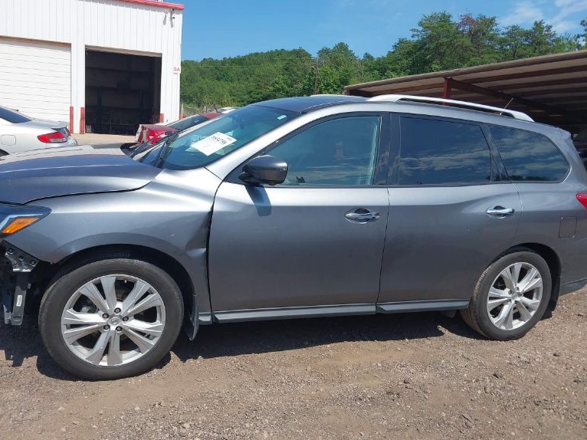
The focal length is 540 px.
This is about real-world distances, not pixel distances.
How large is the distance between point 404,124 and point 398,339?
1.64 metres

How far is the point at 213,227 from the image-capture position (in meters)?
3.25

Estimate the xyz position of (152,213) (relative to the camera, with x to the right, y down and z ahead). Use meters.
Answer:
(-0.81, -0.04, 3.14)

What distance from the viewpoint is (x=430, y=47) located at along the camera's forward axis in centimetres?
3890

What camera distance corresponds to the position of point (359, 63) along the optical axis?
56.8 metres

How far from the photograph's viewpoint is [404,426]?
3.03m

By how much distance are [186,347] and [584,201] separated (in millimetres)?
3310

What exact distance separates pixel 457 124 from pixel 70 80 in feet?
69.0

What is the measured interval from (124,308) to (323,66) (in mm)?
40321

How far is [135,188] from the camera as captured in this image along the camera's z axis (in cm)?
319

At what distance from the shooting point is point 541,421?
3.21 meters

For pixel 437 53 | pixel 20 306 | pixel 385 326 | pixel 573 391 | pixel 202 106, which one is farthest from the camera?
pixel 202 106

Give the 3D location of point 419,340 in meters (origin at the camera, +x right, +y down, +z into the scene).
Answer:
(0.98, 0.93, 4.23)

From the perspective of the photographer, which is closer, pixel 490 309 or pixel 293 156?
pixel 293 156

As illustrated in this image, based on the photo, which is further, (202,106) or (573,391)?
(202,106)

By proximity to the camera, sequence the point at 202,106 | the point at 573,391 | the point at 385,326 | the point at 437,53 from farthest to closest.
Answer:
the point at 202,106, the point at 437,53, the point at 385,326, the point at 573,391

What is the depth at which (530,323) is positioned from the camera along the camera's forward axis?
435 centimetres

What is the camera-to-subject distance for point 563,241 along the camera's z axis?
4.32m

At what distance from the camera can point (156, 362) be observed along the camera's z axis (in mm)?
3338

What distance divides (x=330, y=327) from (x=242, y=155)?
167 cm

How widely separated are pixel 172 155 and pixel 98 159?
1.59 feet

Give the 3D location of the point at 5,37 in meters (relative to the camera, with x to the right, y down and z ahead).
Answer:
(-10.94, -6.92, 20.63)
